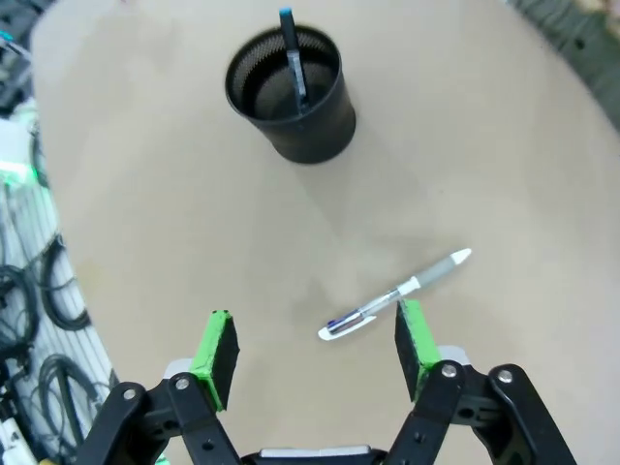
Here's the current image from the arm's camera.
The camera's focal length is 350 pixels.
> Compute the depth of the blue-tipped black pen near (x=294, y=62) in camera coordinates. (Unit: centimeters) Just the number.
22.4
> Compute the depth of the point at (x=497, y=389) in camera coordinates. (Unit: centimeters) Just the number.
8.4
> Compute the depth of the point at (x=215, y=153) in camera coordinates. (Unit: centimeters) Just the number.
32.7
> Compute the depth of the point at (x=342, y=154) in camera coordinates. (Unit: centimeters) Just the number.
30.1
